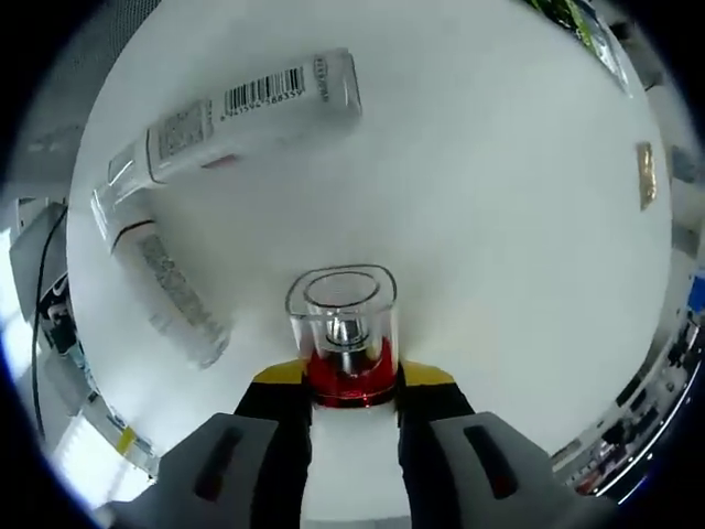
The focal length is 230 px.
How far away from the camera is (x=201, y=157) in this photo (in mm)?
61

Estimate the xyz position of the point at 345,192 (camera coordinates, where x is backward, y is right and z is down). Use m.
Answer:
(-0.090, -0.004, -0.027)

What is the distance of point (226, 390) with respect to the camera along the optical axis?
14.0 cm

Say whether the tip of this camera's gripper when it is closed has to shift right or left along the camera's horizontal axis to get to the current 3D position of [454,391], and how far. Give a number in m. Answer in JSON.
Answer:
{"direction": "right", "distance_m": 0.027}

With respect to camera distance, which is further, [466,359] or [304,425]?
[466,359]

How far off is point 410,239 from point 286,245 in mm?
53

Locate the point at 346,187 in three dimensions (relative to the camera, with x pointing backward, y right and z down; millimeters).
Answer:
(-90, -3, -29)

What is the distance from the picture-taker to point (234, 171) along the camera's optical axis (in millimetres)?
87

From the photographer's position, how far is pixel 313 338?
0.080 m

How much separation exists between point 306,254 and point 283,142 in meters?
0.049

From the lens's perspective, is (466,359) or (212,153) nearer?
(212,153)

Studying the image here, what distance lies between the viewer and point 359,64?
0.070 metres

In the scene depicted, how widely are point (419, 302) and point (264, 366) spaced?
3.90 inches

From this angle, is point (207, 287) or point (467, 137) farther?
point (207, 287)

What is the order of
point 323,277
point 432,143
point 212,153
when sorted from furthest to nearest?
1. point 323,277
2. point 432,143
3. point 212,153

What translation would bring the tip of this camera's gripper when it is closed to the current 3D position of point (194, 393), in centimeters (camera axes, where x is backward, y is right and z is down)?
(-2.2, -15.8, 6.7)

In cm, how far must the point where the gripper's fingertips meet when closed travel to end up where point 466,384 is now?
7.1

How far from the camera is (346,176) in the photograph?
0.088 m

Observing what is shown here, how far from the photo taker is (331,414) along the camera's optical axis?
0.085 metres

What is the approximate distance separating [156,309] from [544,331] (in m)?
0.233

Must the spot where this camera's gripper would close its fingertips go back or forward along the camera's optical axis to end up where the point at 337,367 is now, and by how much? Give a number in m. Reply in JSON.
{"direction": "back", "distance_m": 0.049}

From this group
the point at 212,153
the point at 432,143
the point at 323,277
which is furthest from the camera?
the point at 323,277

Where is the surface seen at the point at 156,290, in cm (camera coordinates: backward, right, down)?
(-8.3, -9.7, 1.5)

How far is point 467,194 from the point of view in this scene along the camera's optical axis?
0.088 m

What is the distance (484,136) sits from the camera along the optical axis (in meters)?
0.079

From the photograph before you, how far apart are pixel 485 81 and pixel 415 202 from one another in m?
0.070

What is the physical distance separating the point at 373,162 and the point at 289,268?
58mm
